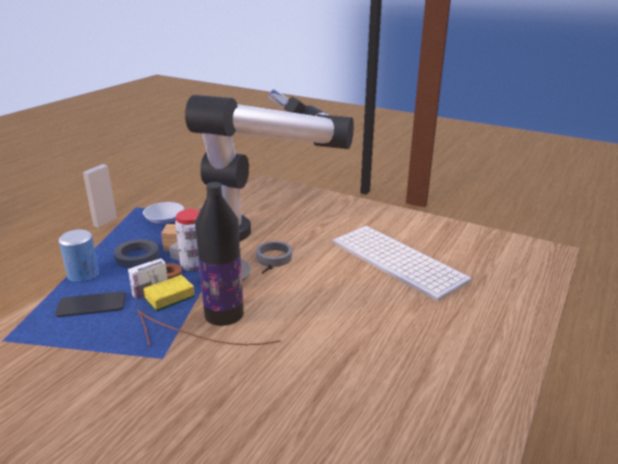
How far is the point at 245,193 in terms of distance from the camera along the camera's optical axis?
5.936 feet

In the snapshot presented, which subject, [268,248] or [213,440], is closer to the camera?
[213,440]

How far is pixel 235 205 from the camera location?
149.5 centimetres

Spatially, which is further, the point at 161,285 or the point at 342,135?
the point at 342,135

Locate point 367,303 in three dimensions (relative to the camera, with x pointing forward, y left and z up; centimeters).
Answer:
(127.3, -13.4, -16.3)

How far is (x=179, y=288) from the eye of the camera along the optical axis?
4.147ft

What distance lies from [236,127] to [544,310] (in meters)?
0.844

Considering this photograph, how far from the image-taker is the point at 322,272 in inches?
54.68

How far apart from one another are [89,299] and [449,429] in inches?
32.65

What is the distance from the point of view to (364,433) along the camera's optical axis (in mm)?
938

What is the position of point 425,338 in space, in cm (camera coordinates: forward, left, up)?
(116.0, -24.4, -22.4)

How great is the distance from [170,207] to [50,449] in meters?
0.881

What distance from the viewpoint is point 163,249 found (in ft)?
4.838

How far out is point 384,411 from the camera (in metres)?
0.982

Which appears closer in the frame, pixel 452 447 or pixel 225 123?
pixel 452 447

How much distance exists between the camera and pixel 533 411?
3.228 ft

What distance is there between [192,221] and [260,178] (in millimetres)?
635
